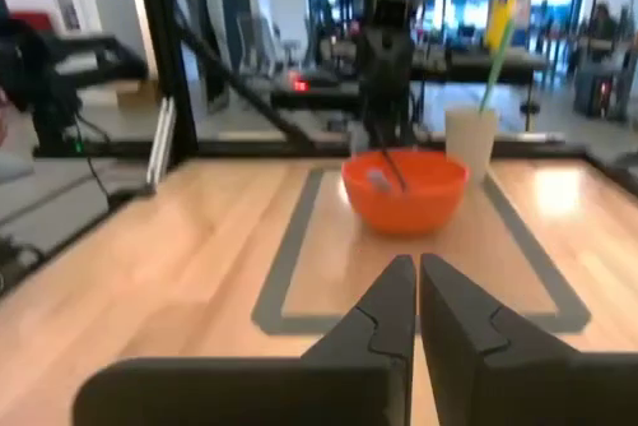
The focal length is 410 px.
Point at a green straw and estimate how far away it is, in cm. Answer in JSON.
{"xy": [490, 80], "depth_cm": 61.7}
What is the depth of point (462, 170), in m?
0.50
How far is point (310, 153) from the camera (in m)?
0.75
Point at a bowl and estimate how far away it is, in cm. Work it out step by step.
Location: (403, 212)
Opposite edges: (347, 192), (462, 192)
Size in pixels = 462 − 347 = 115 px
Physical size ≈ 12.7 cm
Distance = focal length × physical size / size in pixels = 410 × 12.7 / 115 = 45.3 cm
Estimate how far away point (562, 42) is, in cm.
495.5
